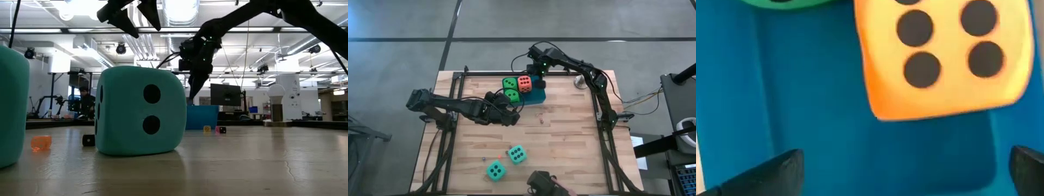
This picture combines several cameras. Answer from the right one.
### whats the distance gripper tips -> the orange die at <945, 32>
(in centimeters) Number only.
6.0

